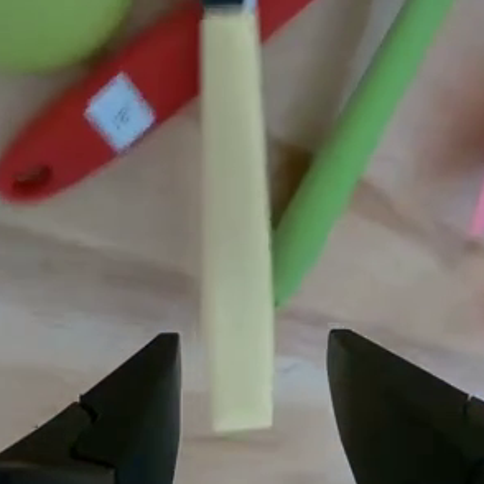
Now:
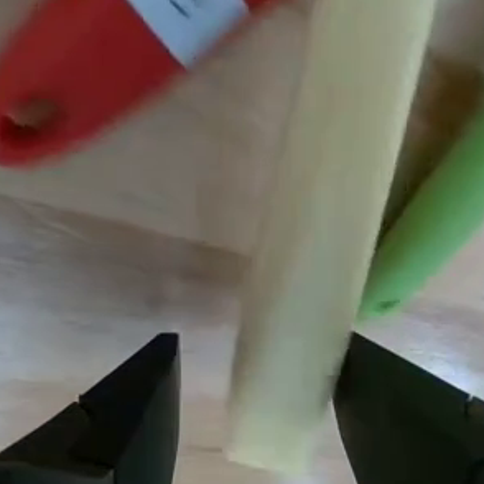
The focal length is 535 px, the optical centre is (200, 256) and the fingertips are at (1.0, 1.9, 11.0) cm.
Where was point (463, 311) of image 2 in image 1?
[332, 319]
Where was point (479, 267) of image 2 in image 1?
[335, 284]
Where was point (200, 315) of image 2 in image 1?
[137, 312]
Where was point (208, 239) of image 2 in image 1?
[142, 256]
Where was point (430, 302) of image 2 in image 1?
[304, 310]
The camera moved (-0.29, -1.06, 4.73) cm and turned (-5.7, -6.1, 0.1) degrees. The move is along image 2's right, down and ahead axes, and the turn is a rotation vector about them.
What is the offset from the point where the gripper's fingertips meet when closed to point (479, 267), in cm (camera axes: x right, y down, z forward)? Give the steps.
Same point in image 1: (335, 284)
Lens distortion: small
Corrected for the turn = (335, 284) rotated by (5.7, 6.1, -0.1) degrees = (398, 230)
Parallax in x = 398 - 479 = -81 px
Pixels from centre = 398 - 200 = 198 px
Depth = (focal length · move right - pixels from centre · move ahead) / parallax = (535 · (-0.29) - 198 · 4.73) / (-81) = (-155.15 - 936.54) / (-81) = -1091.69 / (-81) = 13.5 cm
Right of the camera = (x - centre x) · depth / focal length = (479 - 200) · 13.5 / 535 = 7.0 cm
Down from the camera = (y - centre y) · depth / focal length = (267 - 256) · 13.5 / 535 = 0.3 cm
Offset = (right, down, depth) - fingertips = (7.0, 0.3, 13.5) - (1.0, 1.9, 11.0) = (6.0, -1.6, 2.5) cm
Is that point where the fingertips would close? no
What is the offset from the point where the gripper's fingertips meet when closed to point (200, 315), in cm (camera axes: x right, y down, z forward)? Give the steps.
Same point in image 1: (137, 312)
Lens distortion: small
Corrected for the turn = (137, 312) rotated by (5.7, 6.1, -0.1) degrees = (195, 258)
Parallax in y = 258 - 315 = -57 px
Pixels from centre = 258 - 256 = 2 px
Depth = (focal length · move down - pixels from centre · move ahead) / parallax = (535 · (-1.06) - 2 · 4.73) / (-57) = (-567.1 - 9.46) / (-57) = -576.56 / (-57) = 10.1 cm
Right of the camera = (x - centre x) · depth / focal length = (200 - 200) · 10.1 / 535 = 0.0 cm
Down from the camera = (y - centre y) · depth / focal length = (315 - 256) · 10.1 / 535 = 1.1 cm
Offset = (right, down, depth) - fingertips = (0.0, 1.1, 10.1) - (1.0, 1.9, 11.0) = (-1.0, -0.8, -0.9) cm
Is that point where the fingertips would close? maybe
